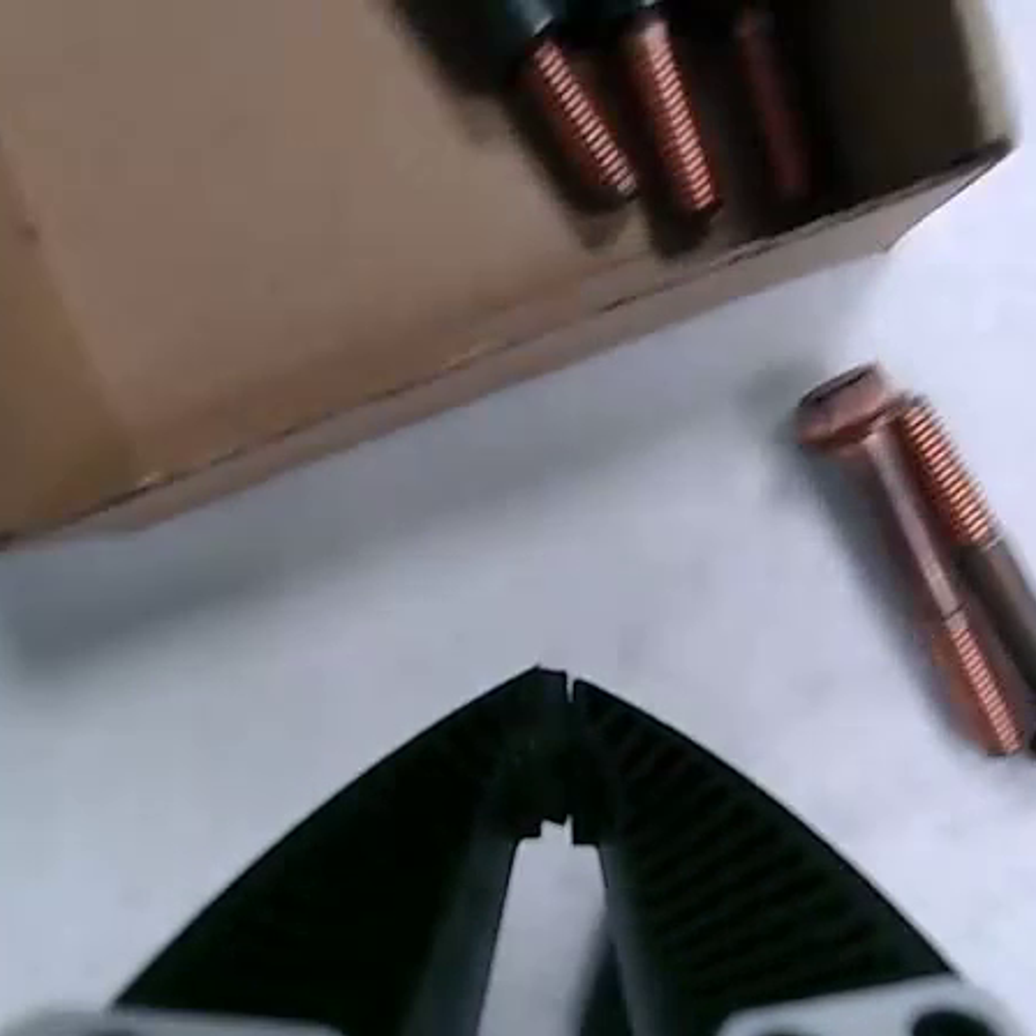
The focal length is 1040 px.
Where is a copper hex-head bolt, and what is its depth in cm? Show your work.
Position in the image: (845, 417)
Opposite edges: (829, 382), (1015, 752)
Apparent size = sqrt((1015 - 829)^2 + (752 - 382)^2) = 414 px
True size ≈ 7.7 cm
Depth = focal length * true size / apparent size = 1040 * 7.7 / 414 = 19.3 cm
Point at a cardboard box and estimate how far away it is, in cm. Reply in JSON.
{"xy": [204, 243], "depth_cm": 19.2}
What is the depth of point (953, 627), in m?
0.191
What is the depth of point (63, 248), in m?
0.191
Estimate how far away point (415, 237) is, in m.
0.192
